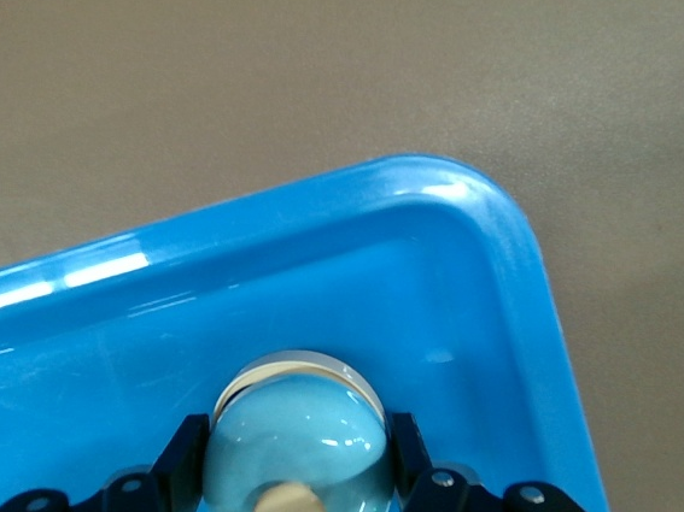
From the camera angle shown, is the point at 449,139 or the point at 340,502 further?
the point at 449,139

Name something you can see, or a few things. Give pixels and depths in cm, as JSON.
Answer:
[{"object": "domed bell", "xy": [297, 454], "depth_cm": 12.4}]

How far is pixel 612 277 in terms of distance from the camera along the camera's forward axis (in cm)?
16.2

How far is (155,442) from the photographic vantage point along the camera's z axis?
6.42 inches

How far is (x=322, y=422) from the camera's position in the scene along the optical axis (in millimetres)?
128

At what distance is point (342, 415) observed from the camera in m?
0.131

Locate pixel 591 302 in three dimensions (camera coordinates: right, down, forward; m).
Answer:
(0.086, 0.016, 0.162)

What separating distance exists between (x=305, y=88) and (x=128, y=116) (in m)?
0.064

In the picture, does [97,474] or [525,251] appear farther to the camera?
[97,474]

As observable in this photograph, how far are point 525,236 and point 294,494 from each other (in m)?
0.092

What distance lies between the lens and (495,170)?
162 millimetres

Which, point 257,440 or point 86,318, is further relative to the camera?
point 86,318

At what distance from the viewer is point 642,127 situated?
0.161 m

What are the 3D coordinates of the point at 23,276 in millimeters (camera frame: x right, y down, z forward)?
(-91, 6, 130)

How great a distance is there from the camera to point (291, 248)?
143mm

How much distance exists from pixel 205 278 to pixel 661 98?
0.540ft

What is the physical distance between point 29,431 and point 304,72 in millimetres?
162

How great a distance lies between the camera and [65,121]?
164 millimetres
